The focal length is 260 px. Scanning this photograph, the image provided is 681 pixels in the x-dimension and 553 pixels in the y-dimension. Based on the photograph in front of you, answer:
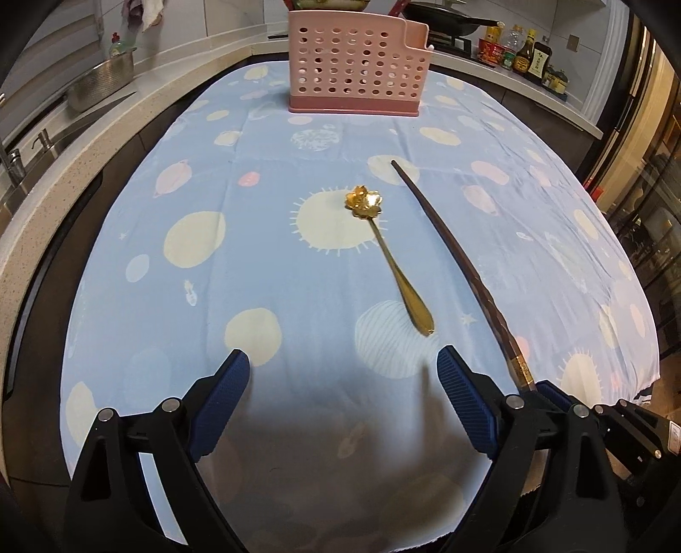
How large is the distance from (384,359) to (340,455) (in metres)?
0.057

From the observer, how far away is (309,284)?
158mm

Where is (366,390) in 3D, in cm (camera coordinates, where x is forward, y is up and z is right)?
(12.6, -5.9, 1.3)

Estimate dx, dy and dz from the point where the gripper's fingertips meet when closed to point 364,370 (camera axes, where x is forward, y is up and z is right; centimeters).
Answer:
(0.1, -1.5, 1.3)

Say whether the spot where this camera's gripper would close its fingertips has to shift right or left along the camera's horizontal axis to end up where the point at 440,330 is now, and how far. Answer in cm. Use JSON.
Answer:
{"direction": "right", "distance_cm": 5.9}

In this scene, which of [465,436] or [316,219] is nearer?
[465,436]

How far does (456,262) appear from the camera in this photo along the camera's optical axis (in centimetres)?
17.4

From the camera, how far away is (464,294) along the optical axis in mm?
160

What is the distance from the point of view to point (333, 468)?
0.336ft

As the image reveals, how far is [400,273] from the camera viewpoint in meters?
0.166

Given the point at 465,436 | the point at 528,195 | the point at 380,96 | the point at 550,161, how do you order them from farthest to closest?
the point at 550,161 > the point at 380,96 > the point at 528,195 > the point at 465,436

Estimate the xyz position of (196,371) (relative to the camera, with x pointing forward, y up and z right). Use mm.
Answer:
(123, -53, -80)

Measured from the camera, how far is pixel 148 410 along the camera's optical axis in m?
0.106

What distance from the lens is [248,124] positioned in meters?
0.268

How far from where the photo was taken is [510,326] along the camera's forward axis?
14.9 centimetres

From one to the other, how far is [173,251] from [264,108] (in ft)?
0.827

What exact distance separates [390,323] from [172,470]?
0.424ft

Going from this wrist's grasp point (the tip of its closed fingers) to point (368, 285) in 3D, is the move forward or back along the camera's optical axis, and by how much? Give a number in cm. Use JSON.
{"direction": "forward", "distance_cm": 3.0}

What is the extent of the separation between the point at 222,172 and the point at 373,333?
0.195 m

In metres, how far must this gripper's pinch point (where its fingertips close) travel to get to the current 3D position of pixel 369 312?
0.029

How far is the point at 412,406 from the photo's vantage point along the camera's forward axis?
0.398 ft

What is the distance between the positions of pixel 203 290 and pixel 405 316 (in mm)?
126

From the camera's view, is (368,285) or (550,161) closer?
(368,285)

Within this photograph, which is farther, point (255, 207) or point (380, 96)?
point (380, 96)

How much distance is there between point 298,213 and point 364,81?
8.89 inches

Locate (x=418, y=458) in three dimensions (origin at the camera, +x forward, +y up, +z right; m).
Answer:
(0.106, -0.093, 0.039)

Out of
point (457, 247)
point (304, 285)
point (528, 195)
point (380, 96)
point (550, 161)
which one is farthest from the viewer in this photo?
point (550, 161)
